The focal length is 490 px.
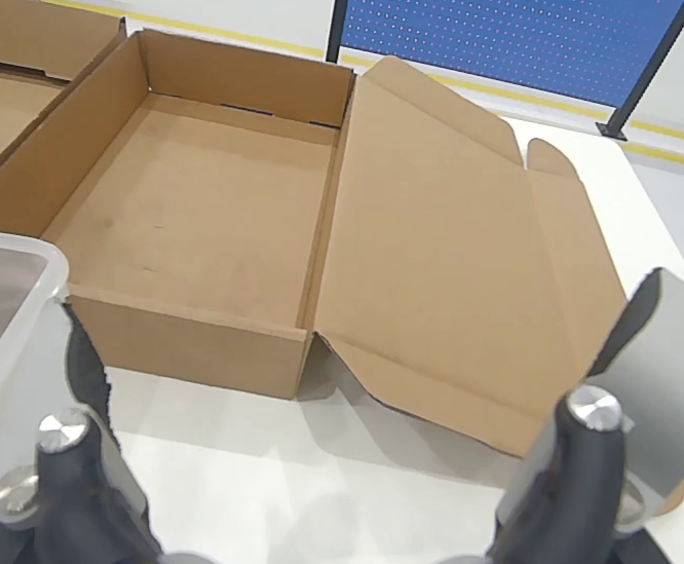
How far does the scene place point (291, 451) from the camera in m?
0.28

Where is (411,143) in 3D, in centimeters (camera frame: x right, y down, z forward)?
(6.1, -12.0, 42.7)

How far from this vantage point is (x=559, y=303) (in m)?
0.39

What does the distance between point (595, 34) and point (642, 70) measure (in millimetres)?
306

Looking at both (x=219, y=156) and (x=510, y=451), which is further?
(x=219, y=156)

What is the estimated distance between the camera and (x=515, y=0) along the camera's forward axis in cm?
209.9

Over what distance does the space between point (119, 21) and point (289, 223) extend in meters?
0.27

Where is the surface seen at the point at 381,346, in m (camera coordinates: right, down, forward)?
(0.022, 0.035, 0.272)

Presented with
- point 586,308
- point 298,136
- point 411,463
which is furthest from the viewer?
point 298,136

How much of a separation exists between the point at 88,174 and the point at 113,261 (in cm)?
10.5

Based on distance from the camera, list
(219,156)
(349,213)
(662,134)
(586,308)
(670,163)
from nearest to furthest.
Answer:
(349,213) < (586,308) < (219,156) < (670,163) < (662,134)

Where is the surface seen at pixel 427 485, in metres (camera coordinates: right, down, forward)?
(0.050, 0.117, 0.284)

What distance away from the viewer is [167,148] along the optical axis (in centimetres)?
44.2

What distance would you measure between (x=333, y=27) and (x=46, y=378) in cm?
246.8

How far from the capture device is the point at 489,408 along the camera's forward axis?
0.915 ft

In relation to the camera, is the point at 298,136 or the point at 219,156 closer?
the point at 219,156

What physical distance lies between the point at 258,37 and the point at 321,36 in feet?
1.01

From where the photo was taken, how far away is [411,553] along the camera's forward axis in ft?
0.85

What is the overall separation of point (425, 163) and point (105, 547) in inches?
15.44

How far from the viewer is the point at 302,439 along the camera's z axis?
0.29 metres

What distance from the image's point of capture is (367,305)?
0.28 meters

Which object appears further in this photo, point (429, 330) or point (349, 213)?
point (349, 213)

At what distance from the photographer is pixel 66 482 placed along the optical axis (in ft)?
0.24
